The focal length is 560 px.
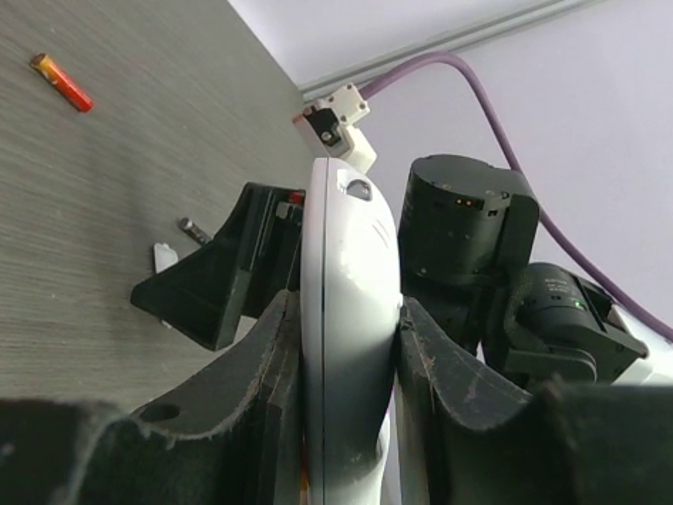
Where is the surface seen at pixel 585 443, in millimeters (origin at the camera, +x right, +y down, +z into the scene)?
(15, 11, 32)

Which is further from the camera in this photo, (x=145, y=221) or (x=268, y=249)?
(x=145, y=221)

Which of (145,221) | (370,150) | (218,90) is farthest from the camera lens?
(218,90)

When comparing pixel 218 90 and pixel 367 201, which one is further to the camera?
pixel 218 90

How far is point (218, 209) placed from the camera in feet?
1.746

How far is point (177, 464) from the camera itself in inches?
1.82

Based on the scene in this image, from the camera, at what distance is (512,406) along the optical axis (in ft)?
0.248

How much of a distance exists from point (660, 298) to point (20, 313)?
791mm

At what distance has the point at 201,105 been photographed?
1.830ft

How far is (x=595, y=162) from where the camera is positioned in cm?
83.7

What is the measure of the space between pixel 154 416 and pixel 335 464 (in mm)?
59

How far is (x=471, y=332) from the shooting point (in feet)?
1.049

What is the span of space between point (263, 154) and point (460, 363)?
2.068 ft

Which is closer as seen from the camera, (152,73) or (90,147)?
(90,147)

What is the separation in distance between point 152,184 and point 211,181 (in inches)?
4.07

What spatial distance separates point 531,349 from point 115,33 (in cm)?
38.9

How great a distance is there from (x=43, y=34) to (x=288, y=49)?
0.576 m

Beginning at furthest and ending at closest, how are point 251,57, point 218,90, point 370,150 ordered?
point 251,57 → point 218,90 → point 370,150

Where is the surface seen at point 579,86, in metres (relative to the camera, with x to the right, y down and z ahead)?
(0.389, -0.266, 0.867)

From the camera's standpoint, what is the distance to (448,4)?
2.839 ft

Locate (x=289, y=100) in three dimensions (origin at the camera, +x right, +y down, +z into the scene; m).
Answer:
(-0.074, -0.241, 0.885)

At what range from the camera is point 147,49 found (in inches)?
19.14

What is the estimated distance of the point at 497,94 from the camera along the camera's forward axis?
906mm
